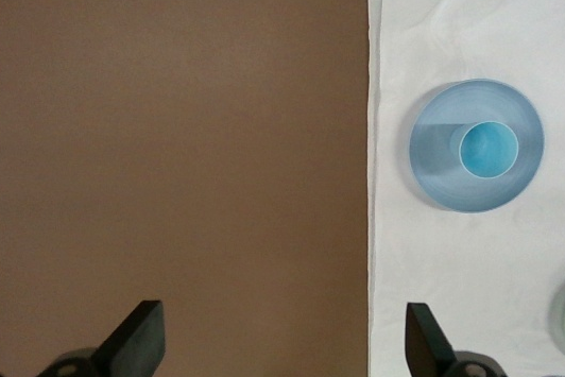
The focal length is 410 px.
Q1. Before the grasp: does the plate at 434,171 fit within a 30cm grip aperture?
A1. Yes

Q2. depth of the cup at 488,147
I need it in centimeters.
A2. 59.3

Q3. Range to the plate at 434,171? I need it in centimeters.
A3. 62.2

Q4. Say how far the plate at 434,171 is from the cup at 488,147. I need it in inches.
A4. 3.2

